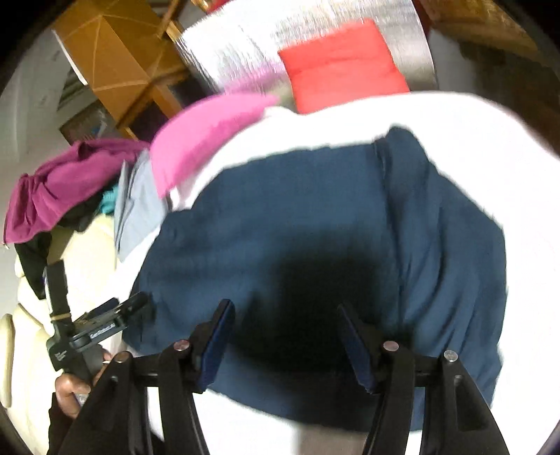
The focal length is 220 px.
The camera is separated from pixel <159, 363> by 5.8 cm.
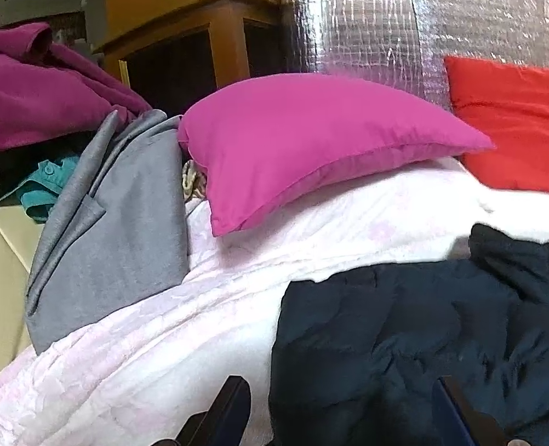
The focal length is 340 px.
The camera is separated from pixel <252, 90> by 45.7 cm.
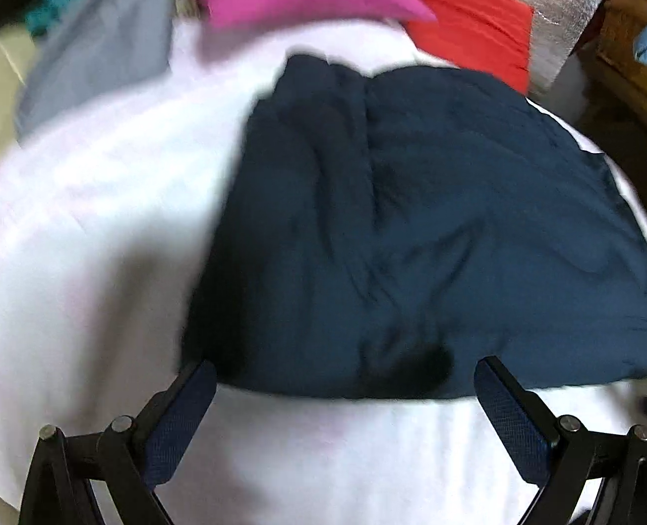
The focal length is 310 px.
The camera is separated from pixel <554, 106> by 79.5 cm.
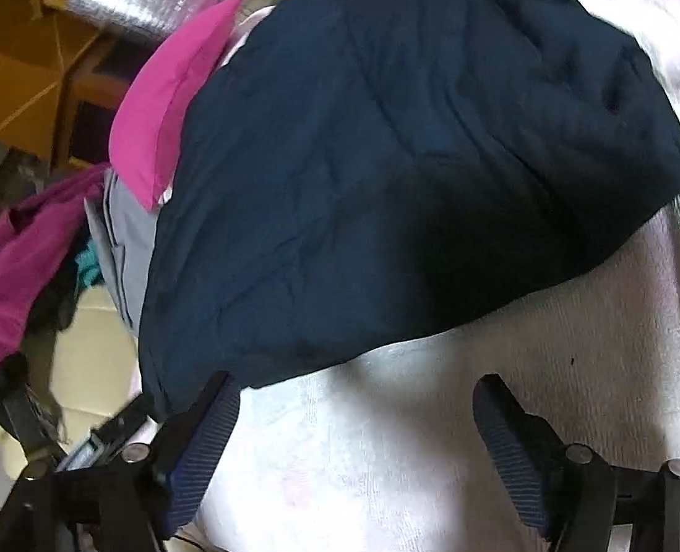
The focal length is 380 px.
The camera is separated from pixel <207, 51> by 53.9 cm.
